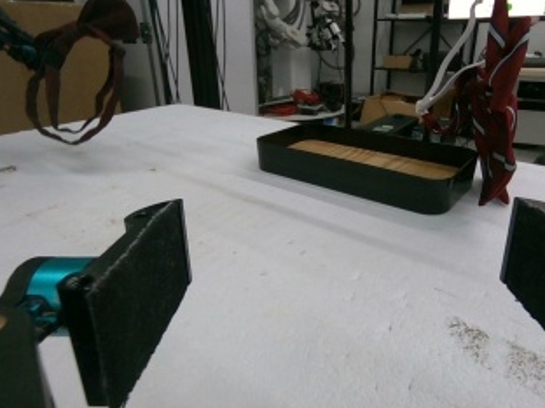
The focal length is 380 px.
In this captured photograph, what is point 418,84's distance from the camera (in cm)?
301.8

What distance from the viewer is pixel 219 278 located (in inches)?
8.95

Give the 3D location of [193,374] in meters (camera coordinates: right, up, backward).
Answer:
(-0.034, -0.073, -0.166)

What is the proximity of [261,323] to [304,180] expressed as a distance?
7.32 inches

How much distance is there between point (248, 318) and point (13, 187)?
0.304 meters

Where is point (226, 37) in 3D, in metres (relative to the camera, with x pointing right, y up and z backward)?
(-0.276, 1.014, -2.331)

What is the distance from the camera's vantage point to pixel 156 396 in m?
0.157

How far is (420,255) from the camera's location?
0.235 m

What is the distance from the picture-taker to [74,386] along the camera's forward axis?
0.167 meters

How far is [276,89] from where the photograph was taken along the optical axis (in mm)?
3143

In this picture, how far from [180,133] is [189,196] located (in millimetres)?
227

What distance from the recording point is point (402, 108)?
248.0 cm

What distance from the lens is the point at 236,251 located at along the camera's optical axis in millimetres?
252

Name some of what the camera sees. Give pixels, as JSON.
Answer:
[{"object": "bow tie", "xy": [84, 28]}]

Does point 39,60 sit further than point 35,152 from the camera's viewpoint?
No

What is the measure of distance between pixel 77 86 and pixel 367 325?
2.007 m

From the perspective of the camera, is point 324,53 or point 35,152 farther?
point 324,53

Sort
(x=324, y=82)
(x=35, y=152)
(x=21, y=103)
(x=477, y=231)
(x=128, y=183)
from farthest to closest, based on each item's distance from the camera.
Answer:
(x=324, y=82), (x=21, y=103), (x=35, y=152), (x=128, y=183), (x=477, y=231)
